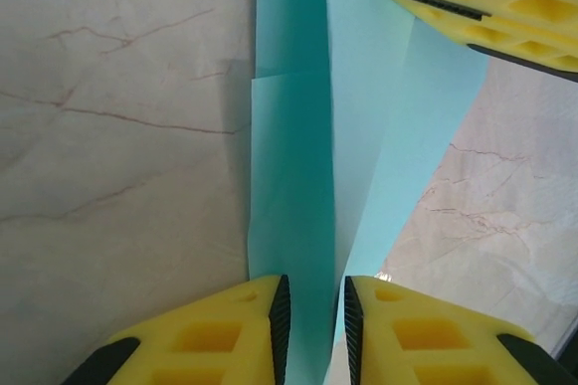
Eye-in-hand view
Q: How far is the paper at (352, 211) from the end of the gripper fingers? No need to be exact.
A: 2 centimeters in a straight line.
